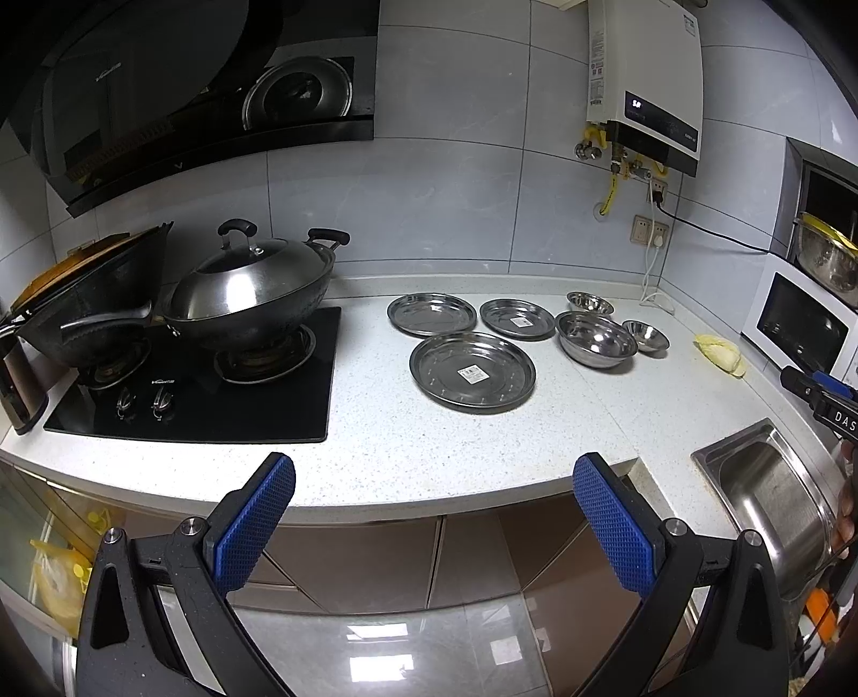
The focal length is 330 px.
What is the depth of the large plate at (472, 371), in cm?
54.2
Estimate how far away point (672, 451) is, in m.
0.400
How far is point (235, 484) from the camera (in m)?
0.333
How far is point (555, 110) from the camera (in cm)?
57.0
